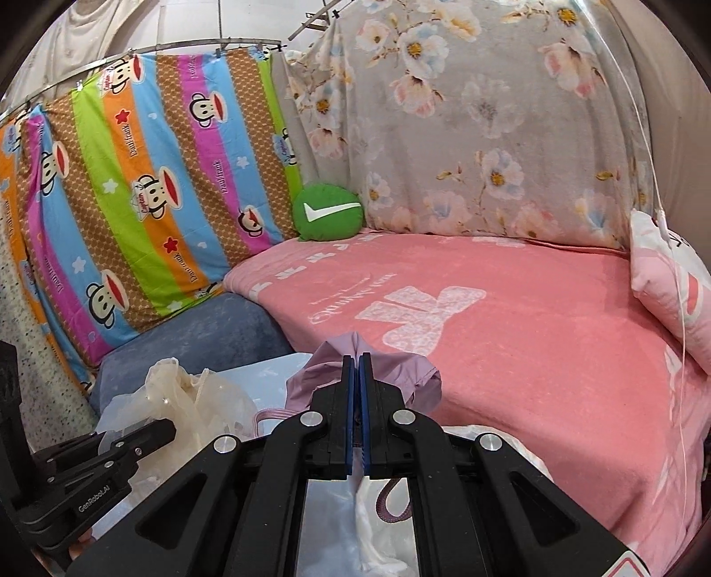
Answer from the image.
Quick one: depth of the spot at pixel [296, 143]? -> around 1201 mm
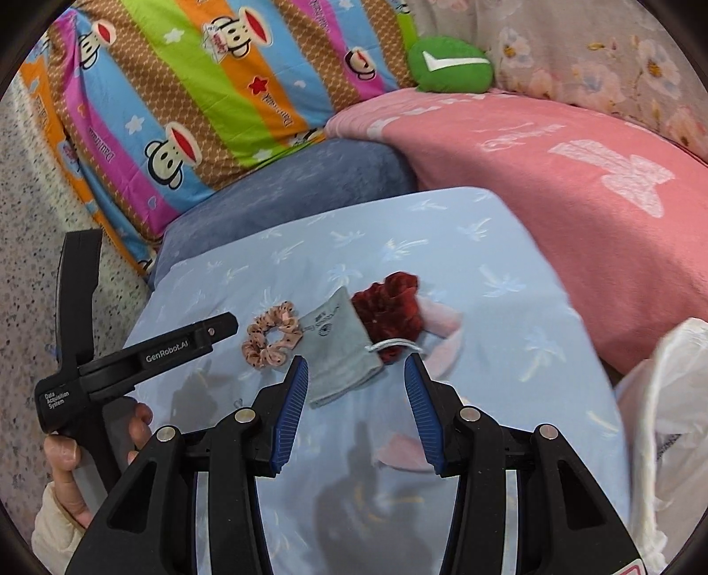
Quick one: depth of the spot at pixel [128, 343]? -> around 384 mm
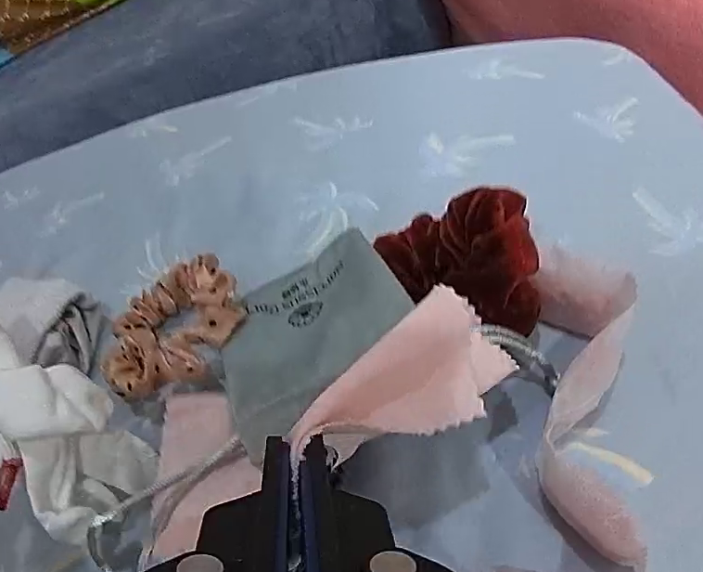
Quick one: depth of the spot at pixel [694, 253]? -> around 220 mm
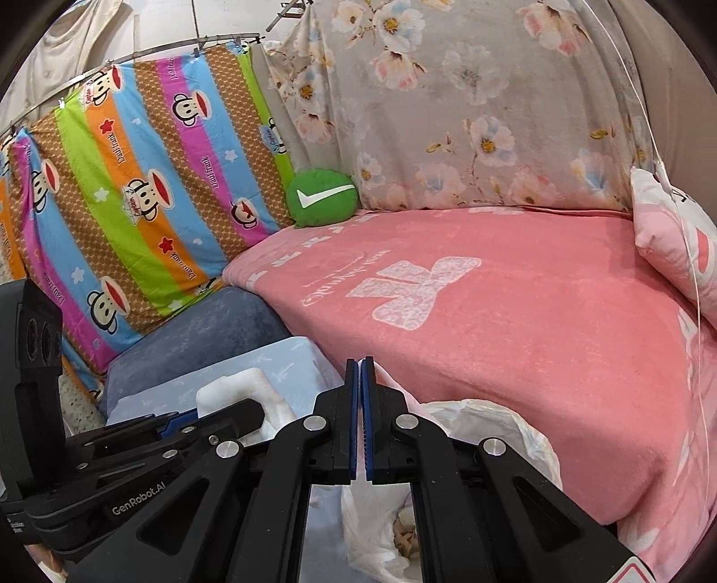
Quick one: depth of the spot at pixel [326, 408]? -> around 87 mm
